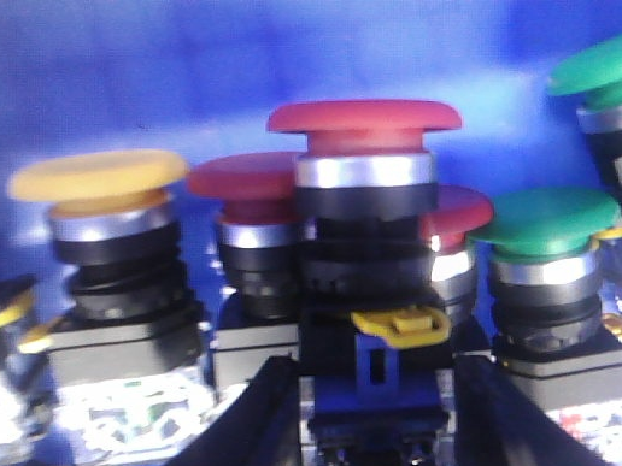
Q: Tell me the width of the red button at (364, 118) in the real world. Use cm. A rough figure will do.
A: 1
